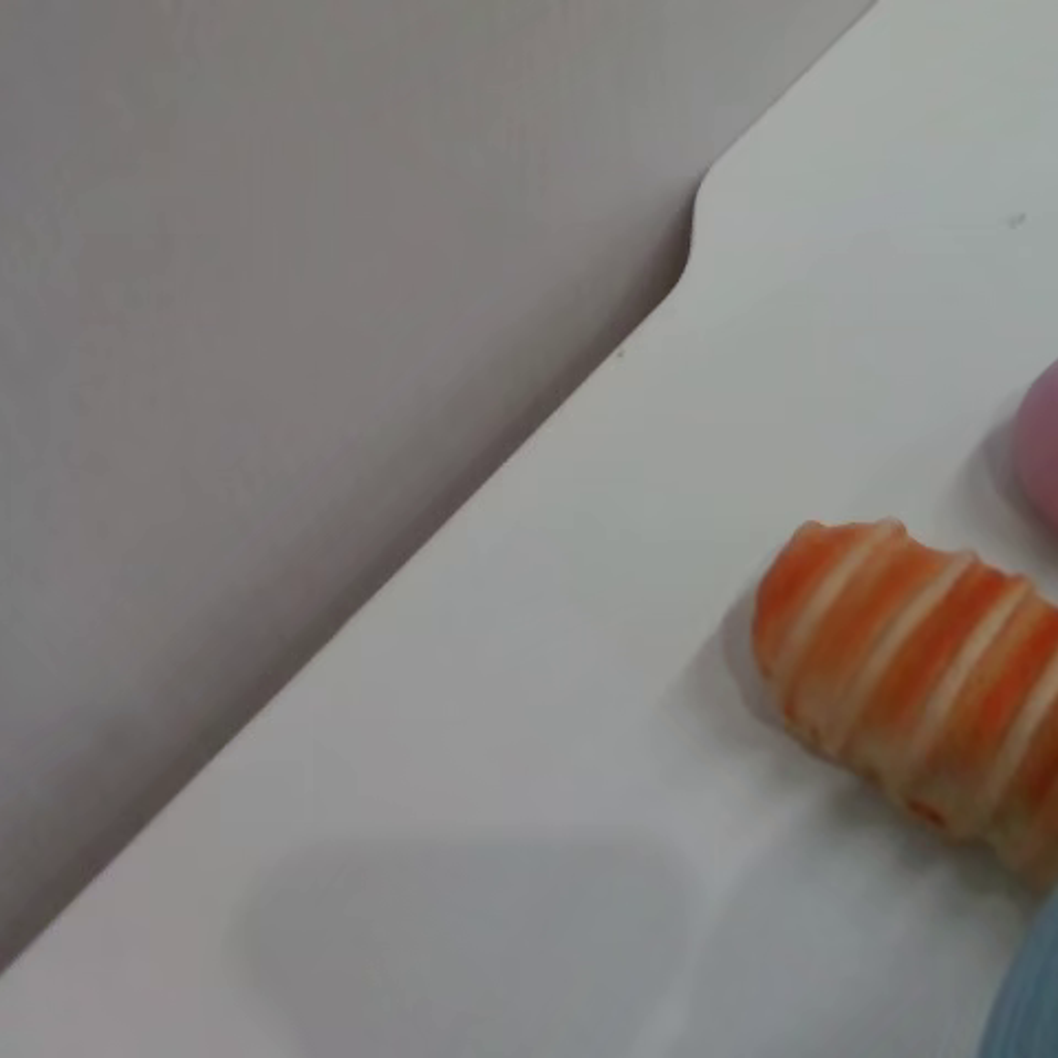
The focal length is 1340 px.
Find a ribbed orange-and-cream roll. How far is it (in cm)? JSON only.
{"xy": [920, 666], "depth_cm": 30.9}
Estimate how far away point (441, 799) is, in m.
0.339
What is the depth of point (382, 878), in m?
0.328
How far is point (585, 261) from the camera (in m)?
0.427
